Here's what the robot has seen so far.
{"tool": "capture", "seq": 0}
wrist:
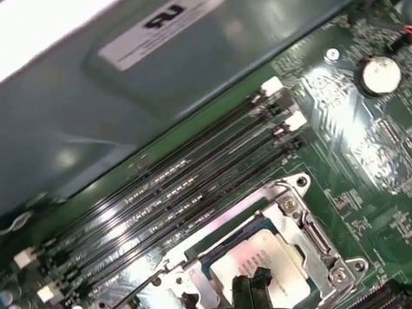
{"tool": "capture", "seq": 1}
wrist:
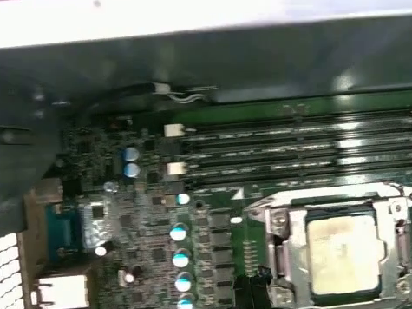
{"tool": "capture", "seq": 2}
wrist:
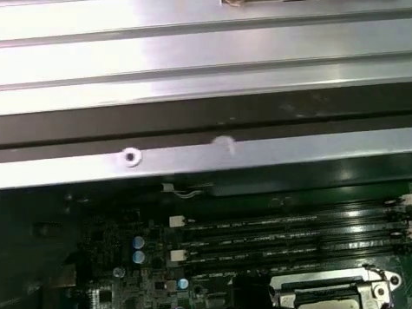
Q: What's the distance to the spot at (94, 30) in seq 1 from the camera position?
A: approx. 0.052 metres
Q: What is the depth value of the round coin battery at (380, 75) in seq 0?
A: approx. 0.175 metres
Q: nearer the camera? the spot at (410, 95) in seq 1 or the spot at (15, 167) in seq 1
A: the spot at (15, 167) in seq 1
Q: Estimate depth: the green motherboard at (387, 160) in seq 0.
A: approx. 0.181 metres
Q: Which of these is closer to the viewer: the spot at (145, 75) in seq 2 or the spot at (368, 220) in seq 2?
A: the spot at (368, 220) in seq 2
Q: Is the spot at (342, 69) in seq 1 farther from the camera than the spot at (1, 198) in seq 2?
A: yes
